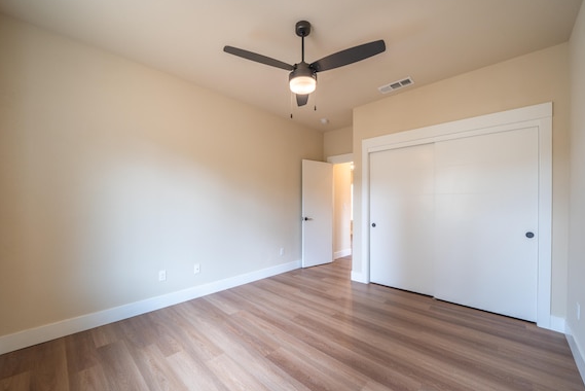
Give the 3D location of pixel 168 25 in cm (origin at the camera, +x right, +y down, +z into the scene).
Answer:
(-107, -146, 209)

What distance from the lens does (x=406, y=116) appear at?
3.27 metres

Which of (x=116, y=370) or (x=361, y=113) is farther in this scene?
(x=361, y=113)

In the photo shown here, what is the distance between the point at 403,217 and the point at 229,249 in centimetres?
250

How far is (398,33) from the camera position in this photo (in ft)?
7.11

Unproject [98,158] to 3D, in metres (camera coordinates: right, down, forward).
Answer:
(-1.92, -0.36, 2.38)

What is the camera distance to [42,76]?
2124 mm

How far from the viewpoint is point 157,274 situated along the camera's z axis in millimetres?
2750

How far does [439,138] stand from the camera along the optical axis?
118 inches

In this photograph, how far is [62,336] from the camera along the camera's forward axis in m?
2.14

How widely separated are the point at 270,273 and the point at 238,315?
141 centimetres

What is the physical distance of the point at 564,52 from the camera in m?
2.27

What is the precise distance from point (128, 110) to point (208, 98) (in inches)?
39.0

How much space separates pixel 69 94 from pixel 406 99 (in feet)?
12.3

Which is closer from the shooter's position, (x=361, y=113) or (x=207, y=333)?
(x=207, y=333)

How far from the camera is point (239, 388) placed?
157 centimetres

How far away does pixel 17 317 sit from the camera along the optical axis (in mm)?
1969

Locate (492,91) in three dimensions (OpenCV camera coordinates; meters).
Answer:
(2.17, -1.13, 2.64)

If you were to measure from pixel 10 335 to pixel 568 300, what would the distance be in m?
4.81

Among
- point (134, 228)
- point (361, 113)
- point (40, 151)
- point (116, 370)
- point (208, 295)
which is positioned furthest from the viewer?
point (361, 113)

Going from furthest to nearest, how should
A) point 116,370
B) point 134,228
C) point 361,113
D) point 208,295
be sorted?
1. point 361,113
2. point 208,295
3. point 134,228
4. point 116,370

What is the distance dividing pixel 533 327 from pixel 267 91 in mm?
3896

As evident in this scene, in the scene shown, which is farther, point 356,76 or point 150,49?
point 356,76
